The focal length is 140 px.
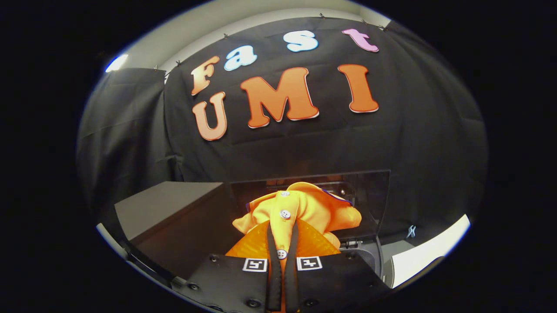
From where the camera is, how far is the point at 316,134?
62.8 cm

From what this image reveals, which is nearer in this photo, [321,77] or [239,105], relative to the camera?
[321,77]

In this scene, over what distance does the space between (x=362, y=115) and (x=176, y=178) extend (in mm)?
1343

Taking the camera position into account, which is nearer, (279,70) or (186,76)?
(279,70)

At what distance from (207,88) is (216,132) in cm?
35.9

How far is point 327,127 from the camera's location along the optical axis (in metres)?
0.61

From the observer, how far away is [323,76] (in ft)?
1.79

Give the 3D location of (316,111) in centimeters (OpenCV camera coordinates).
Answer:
(15.7, -24.7, 60.0)

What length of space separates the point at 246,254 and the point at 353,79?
30.62 inches

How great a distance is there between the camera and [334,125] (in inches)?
23.56

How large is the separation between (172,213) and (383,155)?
2.765ft

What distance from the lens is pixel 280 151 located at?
0.69 m

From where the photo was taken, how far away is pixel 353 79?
51.1 cm

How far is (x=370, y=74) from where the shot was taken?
1.556 ft

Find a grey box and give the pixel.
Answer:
(170, 204)

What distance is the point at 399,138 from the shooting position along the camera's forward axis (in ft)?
1.73

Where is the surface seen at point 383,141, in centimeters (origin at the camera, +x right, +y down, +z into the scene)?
(50.0, -9.5, 55.5)

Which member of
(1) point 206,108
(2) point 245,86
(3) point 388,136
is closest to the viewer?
(3) point 388,136
